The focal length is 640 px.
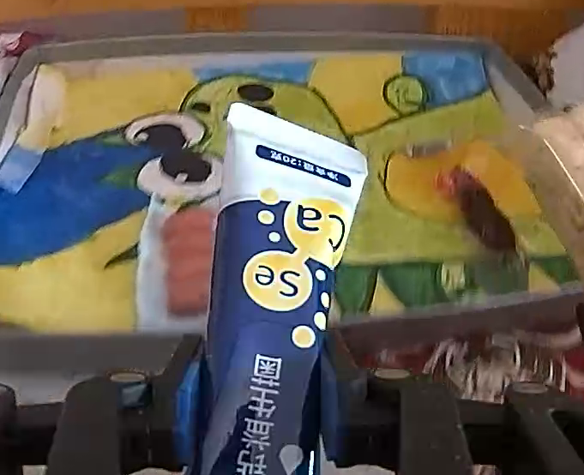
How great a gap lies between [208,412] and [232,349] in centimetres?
1.5

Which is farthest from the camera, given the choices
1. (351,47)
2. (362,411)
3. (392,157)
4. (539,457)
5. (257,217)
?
(351,47)

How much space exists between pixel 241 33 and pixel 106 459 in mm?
403

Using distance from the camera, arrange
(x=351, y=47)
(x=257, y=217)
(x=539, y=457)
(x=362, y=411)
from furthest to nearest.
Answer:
(x=351, y=47), (x=257, y=217), (x=362, y=411), (x=539, y=457)

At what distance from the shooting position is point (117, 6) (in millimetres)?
412

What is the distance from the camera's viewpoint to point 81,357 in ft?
0.87

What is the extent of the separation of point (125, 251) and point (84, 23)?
7.49 inches

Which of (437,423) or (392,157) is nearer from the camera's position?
(437,423)

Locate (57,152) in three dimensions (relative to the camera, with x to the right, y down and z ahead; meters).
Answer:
(-0.149, -0.053, 0.384)

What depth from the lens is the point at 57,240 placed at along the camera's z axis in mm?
327

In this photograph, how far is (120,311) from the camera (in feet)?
0.97

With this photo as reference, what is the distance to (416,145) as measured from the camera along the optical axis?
413 mm

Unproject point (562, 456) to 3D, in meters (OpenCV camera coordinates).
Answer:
(0.036, 0.030, 0.076)

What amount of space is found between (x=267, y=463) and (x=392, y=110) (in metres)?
0.35

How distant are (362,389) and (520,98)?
0.38 m

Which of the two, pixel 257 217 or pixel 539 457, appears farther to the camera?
pixel 257 217

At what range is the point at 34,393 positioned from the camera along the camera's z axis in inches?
11.23

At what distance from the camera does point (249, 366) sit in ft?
0.44

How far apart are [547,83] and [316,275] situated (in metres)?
0.35

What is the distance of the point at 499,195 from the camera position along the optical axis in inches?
14.60

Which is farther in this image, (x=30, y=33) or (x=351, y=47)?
(x=351, y=47)

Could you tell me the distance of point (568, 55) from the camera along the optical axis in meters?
0.42

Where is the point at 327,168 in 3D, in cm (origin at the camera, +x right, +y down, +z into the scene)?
(1.0, -1.9, 17.5)
